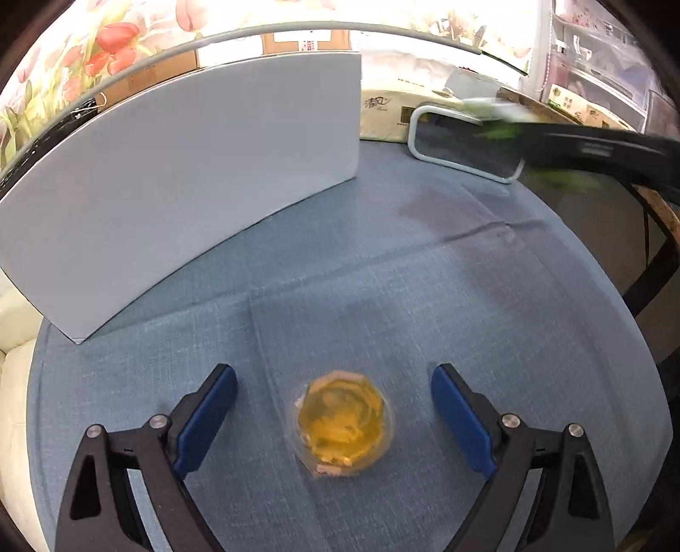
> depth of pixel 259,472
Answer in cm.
Around 8.9 cm.
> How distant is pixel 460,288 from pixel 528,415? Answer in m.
Around 0.087 m.
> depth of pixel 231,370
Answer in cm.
Around 10.7 cm.
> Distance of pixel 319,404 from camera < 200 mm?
Yes.
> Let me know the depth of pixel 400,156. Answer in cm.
Around 26.3 cm.
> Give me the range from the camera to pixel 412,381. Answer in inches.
Around 4.5 in.
